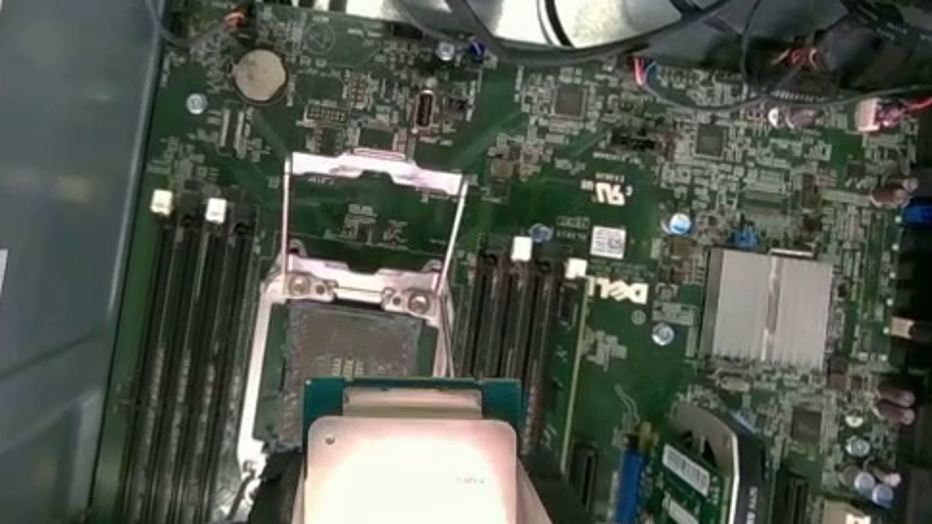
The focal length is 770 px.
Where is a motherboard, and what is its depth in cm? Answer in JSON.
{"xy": [674, 274], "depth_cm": 30.0}
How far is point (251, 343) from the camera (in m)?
0.29
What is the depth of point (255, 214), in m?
0.30
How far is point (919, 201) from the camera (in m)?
0.30
